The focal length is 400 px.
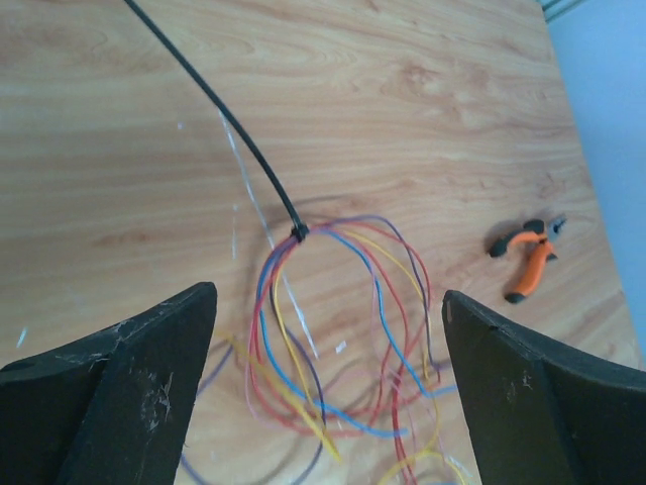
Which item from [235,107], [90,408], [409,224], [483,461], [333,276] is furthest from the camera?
[409,224]

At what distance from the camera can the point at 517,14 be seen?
53.0 centimetres

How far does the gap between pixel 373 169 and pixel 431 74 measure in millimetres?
143

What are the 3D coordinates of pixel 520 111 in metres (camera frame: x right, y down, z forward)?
(0.234, -0.164, 0.478)

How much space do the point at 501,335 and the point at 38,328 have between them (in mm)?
177

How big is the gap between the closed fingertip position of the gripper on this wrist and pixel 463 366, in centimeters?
5.4

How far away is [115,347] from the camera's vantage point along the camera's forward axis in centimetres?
8.7

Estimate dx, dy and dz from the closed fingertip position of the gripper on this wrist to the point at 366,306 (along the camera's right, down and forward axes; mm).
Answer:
(27, 23, 123)

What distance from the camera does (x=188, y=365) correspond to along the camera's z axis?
0.401 feet

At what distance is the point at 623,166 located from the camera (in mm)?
605

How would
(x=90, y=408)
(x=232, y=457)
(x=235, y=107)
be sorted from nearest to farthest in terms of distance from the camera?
(x=90, y=408) < (x=232, y=457) < (x=235, y=107)

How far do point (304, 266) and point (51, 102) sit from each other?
6.06 inches

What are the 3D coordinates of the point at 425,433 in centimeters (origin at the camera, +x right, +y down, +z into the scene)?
(7.0, 13.6, 28.3)

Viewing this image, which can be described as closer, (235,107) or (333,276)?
(235,107)

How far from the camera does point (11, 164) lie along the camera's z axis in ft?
0.551

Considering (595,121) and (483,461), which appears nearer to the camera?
(483,461)

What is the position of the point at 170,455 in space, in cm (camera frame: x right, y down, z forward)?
(-4.5, 5.9, 11.0)

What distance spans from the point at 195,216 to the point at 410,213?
174 millimetres

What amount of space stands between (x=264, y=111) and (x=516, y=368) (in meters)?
0.216

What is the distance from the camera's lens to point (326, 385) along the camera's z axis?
241 millimetres

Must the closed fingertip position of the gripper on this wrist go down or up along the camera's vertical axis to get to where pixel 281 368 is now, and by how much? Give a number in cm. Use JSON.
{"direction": "down", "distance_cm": 5.1}

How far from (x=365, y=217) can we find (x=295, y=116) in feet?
0.282

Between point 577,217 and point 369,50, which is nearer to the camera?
point 369,50

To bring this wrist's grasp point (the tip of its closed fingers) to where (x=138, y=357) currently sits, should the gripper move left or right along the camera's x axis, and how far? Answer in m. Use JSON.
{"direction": "left", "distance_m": 0.044}

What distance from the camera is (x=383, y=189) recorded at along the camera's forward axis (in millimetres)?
305

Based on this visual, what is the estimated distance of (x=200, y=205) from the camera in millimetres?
215

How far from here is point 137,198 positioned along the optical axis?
197 millimetres
